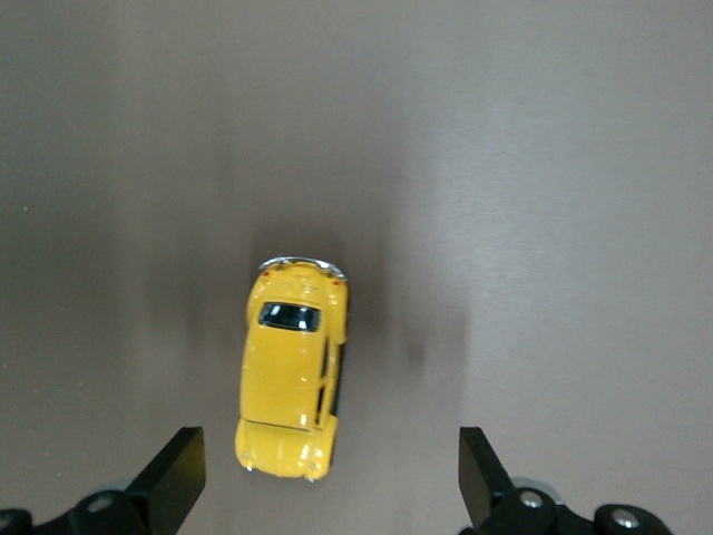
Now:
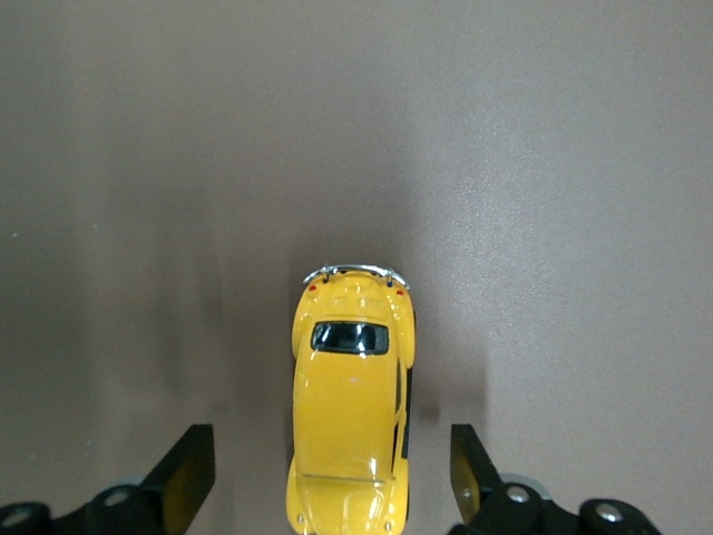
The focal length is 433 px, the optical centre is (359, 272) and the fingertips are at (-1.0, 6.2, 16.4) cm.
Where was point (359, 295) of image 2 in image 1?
[303, 283]
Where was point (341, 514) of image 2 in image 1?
[276, 455]
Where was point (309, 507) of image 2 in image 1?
[252, 447]
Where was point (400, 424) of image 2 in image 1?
[327, 387]
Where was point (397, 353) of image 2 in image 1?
[327, 333]
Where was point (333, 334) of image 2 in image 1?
[278, 313]
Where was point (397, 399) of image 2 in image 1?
[323, 368]
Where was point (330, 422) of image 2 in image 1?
[270, 382]
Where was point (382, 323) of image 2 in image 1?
[317, 307]
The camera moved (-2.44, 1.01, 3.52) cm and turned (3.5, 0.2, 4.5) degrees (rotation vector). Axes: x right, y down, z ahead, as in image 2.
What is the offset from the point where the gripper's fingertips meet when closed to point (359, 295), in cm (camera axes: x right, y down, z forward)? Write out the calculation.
Same point in image 1: (303, 283)
Lens distortion: small
With the camera's turn undone = (303, 283) rotated by (-3.5, -0.2, -4.5) degrees = (303, 314)
Shift in x = 303 − 359 = -56 px
Pixels from centre = 303 − 359 = -56 px
Depth = (focal length × move right − pixels from centre × move ahead) / shift = (433 × (-2.44) − (-56) × 3.52) / (-56) = (-1056.52 − (-197.12)) / (-56) = -859.4 / (-56) = 15.3 cm
Right of the camera = (x − centre x) × depth / focal length = (359 − 359) × 15.3 / 433 = 0.0 cm
Down from the camera = (y − centre y) × depth / focal length = (295 − 272) × 15.3 / 433 = 0.8 cm
From the fingertips = (right, down, depth) − fingertips = (0.0, 0.8, 15.3) − (-1.0, 6.2, 16.4) = (1.0, -5.4, -1.1) cm
Between the fingers? no
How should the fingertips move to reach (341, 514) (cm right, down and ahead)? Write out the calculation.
Same point in image 1: (276, 455)
Lens distortion: small
With the camera's turn undone = (276, 455) rotated by (-3.5, -0.2, -4.5) degrees = (288, 493)
Shift in x = 288 − 341 = -53 px
Pixels from centre = 288 − 359 = -71 px
Depth = (focal length × move right − pixels from centre × move ahead) / shift = (433 × (-2.44) − (-71) × 3.52) / (-53) = (-1056.52 − (-249.92)) / (-53) = -806.6 / (-53) = 15.2 cm
Right of the camera = (x − centre x) × depth / focal length = (341 − 359) × 15.2 / 433 = -0.6 cm
Down from the camera = (y − centre y) × depth / focal length = (514 − 272) × 15.2 / 433 = 8.5 cm
From the fingertips = (right, down, depth) − fingertips = (-0.6, 8.5, 15.2) − (-1.0, 6.2, 16.4) = (0.4, 2.3, -1.2) cm
Between the fingers? no
